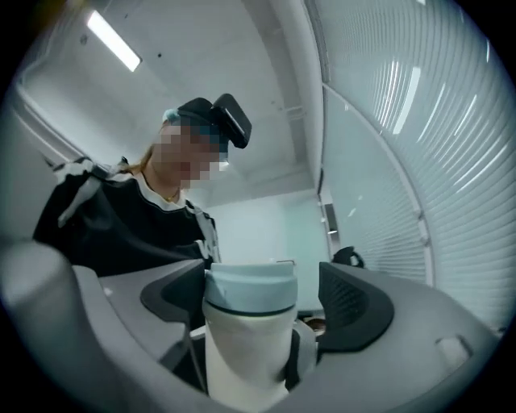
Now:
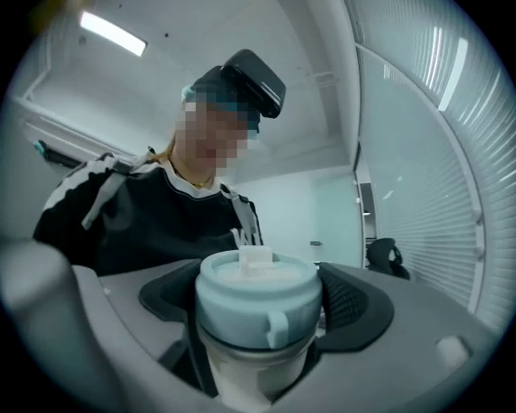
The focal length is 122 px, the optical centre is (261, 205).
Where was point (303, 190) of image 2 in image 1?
[273, 213]
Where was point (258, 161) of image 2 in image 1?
[230, 185]
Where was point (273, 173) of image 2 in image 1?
[244, 196]
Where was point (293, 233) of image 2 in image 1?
[265, 254]
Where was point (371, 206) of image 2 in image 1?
[335, 225]
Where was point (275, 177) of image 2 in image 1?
[246, 200]
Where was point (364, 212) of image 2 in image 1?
[329, 230]
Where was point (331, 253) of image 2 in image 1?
[301, 269]
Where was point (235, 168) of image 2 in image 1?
[207, 190]
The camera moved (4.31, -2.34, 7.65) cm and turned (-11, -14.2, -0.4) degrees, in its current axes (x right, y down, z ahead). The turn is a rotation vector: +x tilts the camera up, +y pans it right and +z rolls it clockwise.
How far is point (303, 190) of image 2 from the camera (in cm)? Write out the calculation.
In image 1: (273, 213)
Lens distortion: small
Without the rotation = (273, 213) rotated by (11, 14.2, 0.4) degrees = (305, 189)
Shift in x = 305 - 303 = 2 px, too small to triangulate
Depth by eye: about 232.7 cm
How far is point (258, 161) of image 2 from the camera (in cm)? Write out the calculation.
In image 1: (230, 185)
Lens distortion: small
Without the rotation = (230, 185) rotated by (11, 14.2, 0.4) degrees = (260, 161)
Shift in x = 260 - 258 = 2 px, too small to triangulate
Depth by eye: about 309.0 cm
